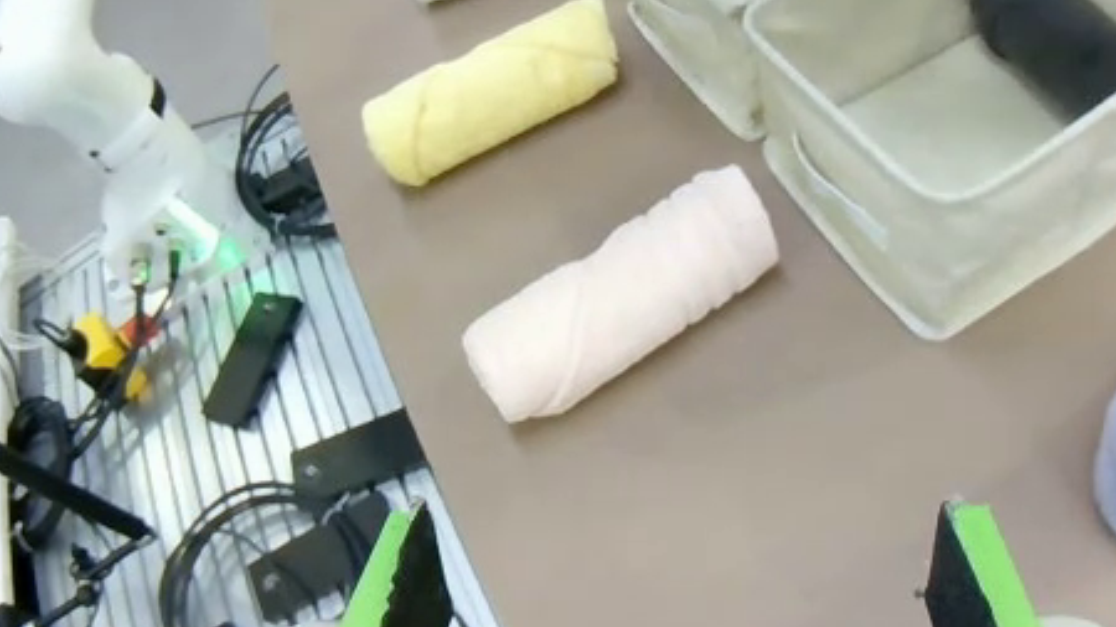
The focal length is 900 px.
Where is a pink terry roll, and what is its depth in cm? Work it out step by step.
Pixel: (559, 338)
Opposite edges: (486, 388), (760, 205)
Size in pixels = √((760 - 486)² + (388 - 205)²) = 329 px
Physical size ≈ 21.2 cm
Depth = focal length · physical size / size in pixels = 900 · 21.2 / 329 = 58.0 cm
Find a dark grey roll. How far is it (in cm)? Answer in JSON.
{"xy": [1040, 26], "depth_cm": 62.4}
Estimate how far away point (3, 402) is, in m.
0.842
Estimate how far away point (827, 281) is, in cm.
62.3
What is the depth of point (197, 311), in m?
0.930
